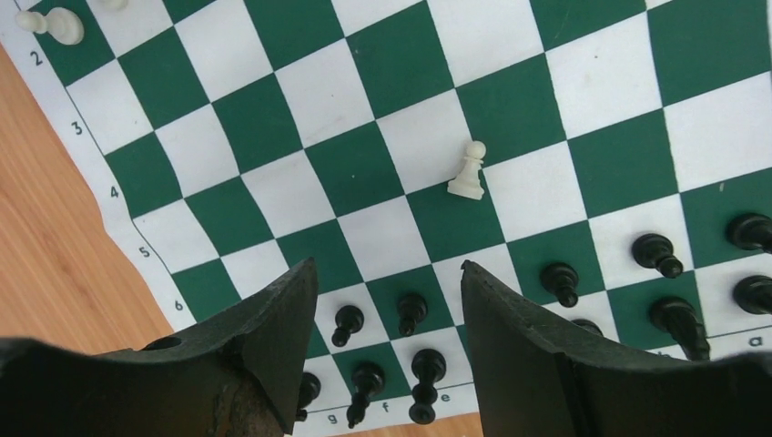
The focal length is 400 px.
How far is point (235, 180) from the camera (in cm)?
20.0
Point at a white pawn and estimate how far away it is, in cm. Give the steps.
Location: (464, 187)
Edge pixels: (464, 195), (477, 141)
Span in the image = sqrt((477 - 464)^2 + (195 - 141)^2) = 56 px
Actual span ≈ 2.4 cm
Distance = focal length * actual span / span in the image = 400 * 2.4 / 56 = 17.1 cm
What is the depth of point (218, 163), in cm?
19.9
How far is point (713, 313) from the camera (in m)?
0.18
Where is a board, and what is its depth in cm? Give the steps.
Location: (266, 123)
Edge pixels: (104, 218), (731, 218)
Span in the image = 731 - 104 = 627 px
Actual span ≈ 31.2 cm
Distance = focal length * actual span / span in the image = 400 * 31.2 / 627 = 19.9 cm
